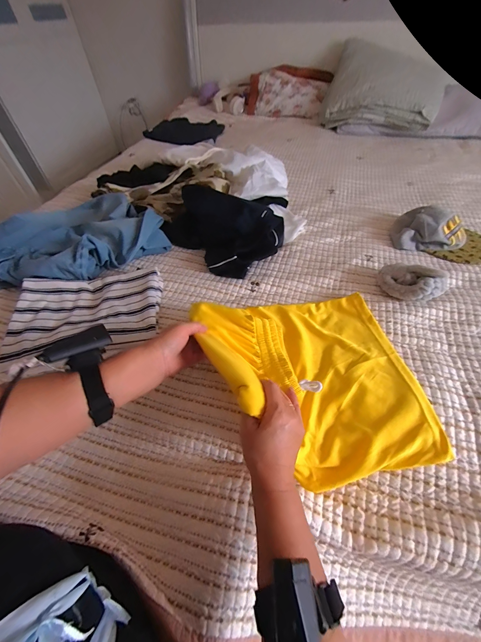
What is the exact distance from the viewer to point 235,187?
0.83 m

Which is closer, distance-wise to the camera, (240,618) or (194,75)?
(240,618)

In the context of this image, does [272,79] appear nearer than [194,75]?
Yes

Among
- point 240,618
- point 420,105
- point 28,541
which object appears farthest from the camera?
point 420,105

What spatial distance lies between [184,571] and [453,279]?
0.77 m

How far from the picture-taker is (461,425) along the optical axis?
393 millimetres

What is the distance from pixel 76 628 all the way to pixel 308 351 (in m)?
0.42

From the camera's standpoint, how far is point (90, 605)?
0.21m

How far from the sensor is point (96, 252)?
25.58 inches

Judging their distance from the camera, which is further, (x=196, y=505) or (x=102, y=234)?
(x=102, y=234)

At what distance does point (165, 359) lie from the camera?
14.41 inches

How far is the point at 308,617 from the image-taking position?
0.19 metres

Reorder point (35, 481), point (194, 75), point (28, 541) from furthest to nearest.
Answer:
point (194, 75), point (35, 481), point (28, 541)

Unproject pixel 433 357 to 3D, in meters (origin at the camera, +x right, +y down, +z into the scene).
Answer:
(0.365, 0.069, 0.481)

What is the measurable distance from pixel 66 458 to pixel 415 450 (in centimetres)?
55.3

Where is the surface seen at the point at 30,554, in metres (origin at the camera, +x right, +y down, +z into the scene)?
(-0.279, 0.310, 0.337)

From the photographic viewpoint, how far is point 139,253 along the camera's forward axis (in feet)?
2.25

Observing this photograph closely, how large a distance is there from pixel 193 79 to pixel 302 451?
246.6cm

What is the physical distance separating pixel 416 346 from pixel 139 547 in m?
0.57

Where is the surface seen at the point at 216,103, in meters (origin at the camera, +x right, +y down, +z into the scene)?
(-0.151, -1.341, 1.568)

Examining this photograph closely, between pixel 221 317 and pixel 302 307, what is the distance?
0.20 meters

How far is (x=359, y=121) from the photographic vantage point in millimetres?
1301

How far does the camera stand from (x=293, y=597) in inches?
7.77
